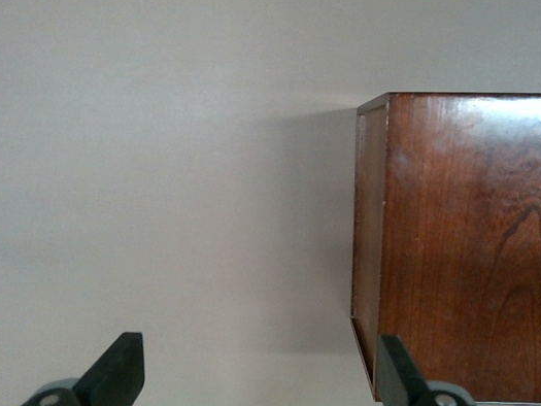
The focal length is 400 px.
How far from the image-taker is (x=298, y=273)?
65.2cm

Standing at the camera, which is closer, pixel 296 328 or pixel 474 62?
pixel 474 62

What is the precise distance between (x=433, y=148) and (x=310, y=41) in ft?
0.94

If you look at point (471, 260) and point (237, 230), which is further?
point (237, 230)

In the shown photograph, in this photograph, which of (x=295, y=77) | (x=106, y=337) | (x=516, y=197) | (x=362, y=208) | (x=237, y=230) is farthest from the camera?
(x=106, y=337)

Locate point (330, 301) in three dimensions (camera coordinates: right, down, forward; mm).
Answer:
(99, 162, 655)

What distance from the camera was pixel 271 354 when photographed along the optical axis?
2.224 ft

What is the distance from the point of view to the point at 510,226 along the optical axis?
0.41 metres

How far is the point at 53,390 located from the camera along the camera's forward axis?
129 millimetres

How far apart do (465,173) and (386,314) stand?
6.77 inches

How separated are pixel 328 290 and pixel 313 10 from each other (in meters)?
0.43

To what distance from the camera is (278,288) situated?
0.66m

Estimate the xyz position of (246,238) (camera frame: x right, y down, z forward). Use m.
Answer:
(-0.038, 0.057, 0.648)

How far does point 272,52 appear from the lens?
60.0cm

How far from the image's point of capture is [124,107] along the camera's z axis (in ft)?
2.06

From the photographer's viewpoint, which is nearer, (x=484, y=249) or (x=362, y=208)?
(x=484, y=249)

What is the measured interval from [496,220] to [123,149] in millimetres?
533

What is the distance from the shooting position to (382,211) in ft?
1.37

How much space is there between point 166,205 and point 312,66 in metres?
0.32

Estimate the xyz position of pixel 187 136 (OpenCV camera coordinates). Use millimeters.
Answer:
(-130, -104, 629)

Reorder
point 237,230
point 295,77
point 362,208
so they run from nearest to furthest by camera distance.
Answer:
point 362,208 < point 295,77 < point 237,230

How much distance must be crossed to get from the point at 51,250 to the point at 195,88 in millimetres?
362

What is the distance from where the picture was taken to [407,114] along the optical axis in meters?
0.40
